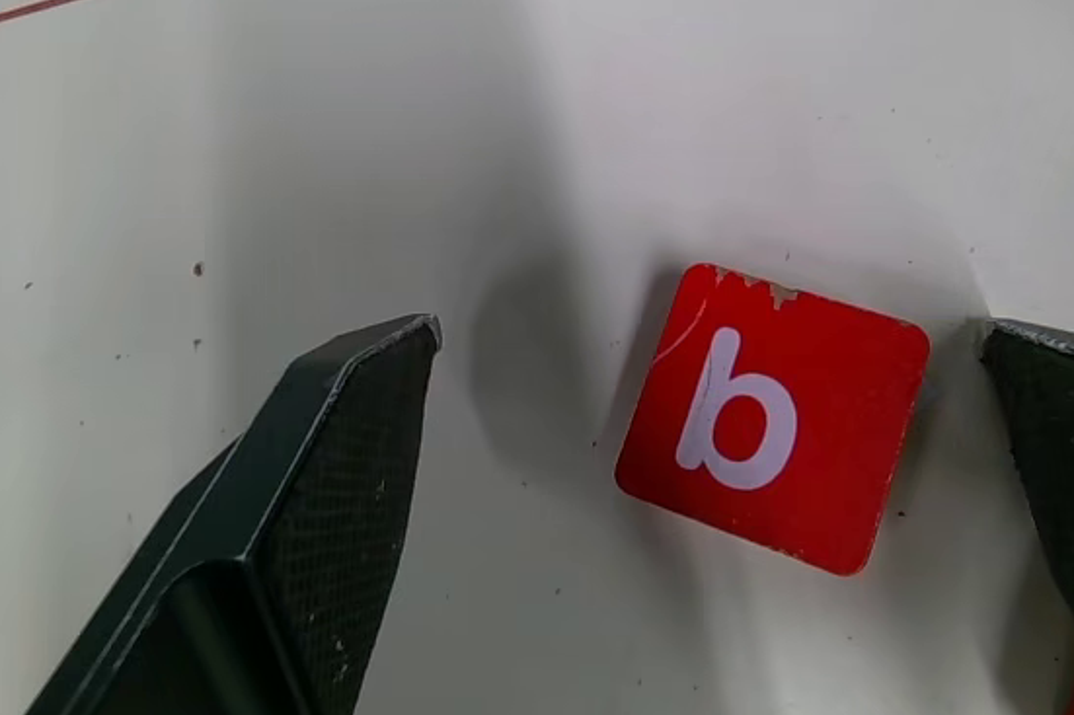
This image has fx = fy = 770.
For the red block at <780, 390>, the width is 3.0 cm.
